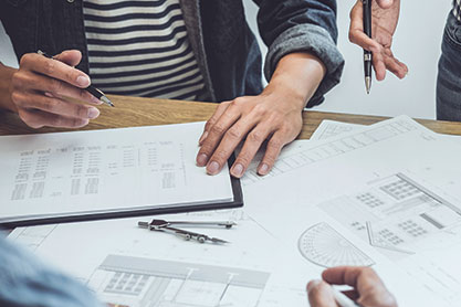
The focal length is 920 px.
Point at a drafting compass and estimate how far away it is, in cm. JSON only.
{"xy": [188, 233], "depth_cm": 104.0}
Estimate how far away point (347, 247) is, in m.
1.02
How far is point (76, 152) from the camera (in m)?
1.19
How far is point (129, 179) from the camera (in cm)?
113.3
